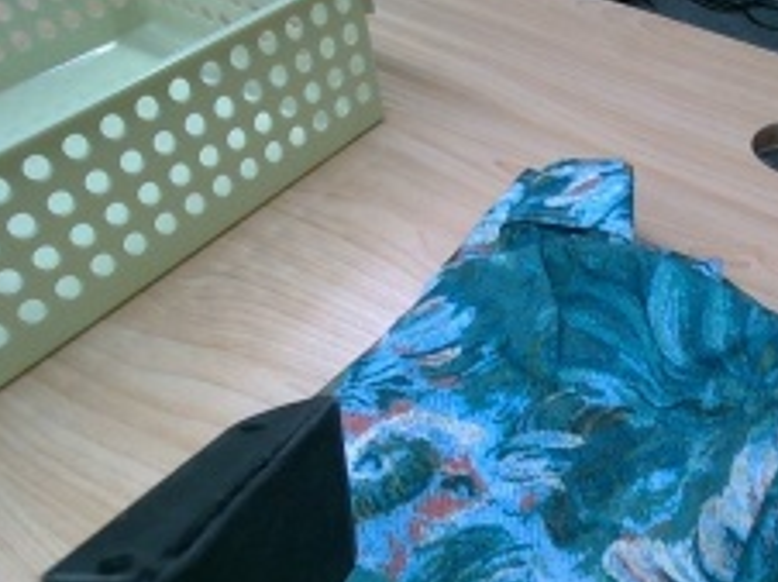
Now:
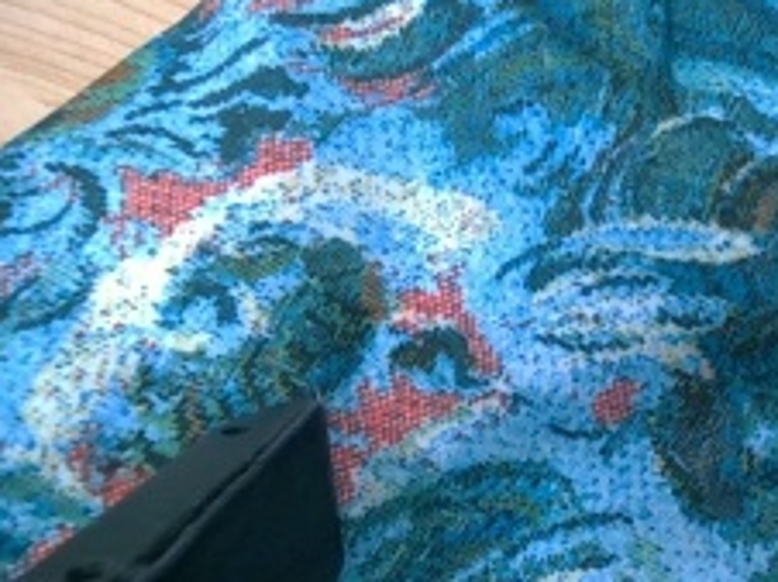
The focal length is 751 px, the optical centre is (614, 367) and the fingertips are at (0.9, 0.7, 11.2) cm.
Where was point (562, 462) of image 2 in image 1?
[507, 525]
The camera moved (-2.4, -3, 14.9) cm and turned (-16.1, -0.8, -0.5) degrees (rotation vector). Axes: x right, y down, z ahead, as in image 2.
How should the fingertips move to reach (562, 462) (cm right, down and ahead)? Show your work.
Match in image 1: (507, 525)
Lens distortion: small
Corrected for the turn = (507, 525) rotated by (16.1, 0.8, 0.5) degrees = (519, 311)
Shift in y = 311 - 462 = -151 px
Pixels from centre = 311 - 367 = -56 px
Depth = (focal length * move down - pixels from centre * move ahead) / shift = (751 * (-3) - (-56) * 14.9) / (-151) = (-2253 - (-834.4)) / (-151) = -1418.6 / (-151) = 9.4 cm
Right of the camera = (x - centre x) * depth / focal length = (562 - 614) * 9.4 / 751 = -0.7 cm
Down from the camera = (y - centre y) * depth / focal length = (462 - 367) * 9.4 / 751 = 1.2 cm
Offset = (right, down, depth) - fingertips = (-0.7, 1.2, 9.4) - (0.9, 0.7, 11.2) = (-1.6, 0.5, -1.8) cm
If I closed now, would that point be between the fingertips? yes
